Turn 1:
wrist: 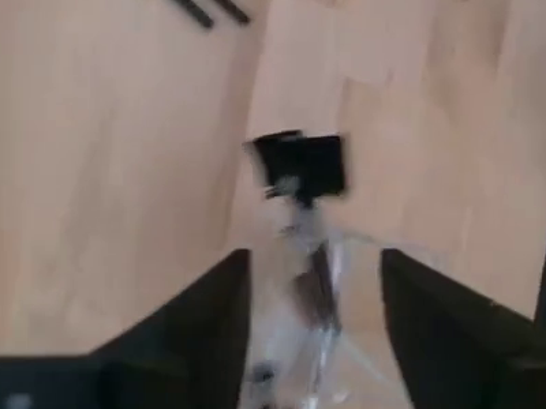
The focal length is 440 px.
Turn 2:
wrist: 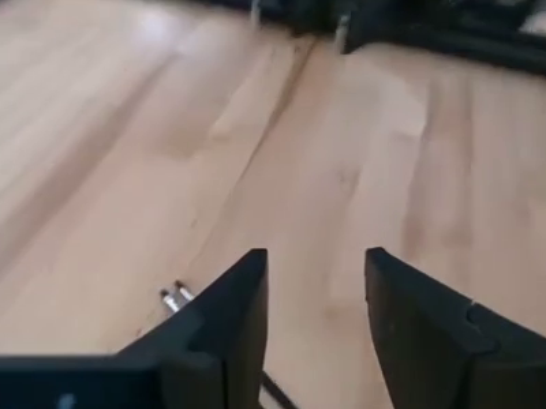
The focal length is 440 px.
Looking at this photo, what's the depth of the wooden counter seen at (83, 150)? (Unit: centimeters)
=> 36.9 centimetres
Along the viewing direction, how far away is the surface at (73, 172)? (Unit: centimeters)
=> 35.2 centimetres
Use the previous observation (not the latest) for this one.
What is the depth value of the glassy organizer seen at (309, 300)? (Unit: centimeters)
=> 23.3 centimetres
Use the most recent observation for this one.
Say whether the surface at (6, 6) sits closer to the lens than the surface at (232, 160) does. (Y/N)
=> N
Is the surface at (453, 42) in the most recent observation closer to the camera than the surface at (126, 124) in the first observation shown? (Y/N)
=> N
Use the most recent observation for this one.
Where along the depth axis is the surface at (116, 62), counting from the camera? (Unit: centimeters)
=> 46.0 centimetres
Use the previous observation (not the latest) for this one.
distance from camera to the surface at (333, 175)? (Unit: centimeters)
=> 11.6 centimetres
